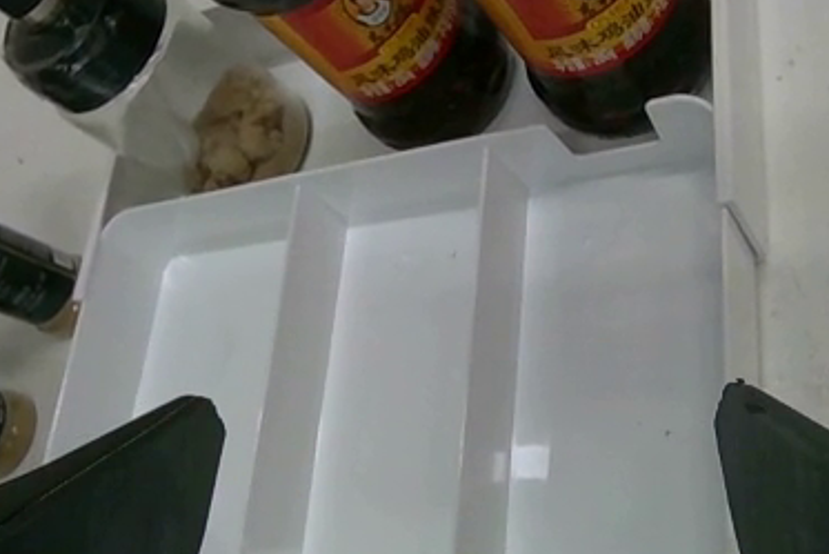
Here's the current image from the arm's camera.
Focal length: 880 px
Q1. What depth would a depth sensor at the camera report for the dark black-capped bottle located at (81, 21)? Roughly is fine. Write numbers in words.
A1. thirty centimetres

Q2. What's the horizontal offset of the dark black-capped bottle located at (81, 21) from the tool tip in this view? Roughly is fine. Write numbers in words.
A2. left fourteen centimetres

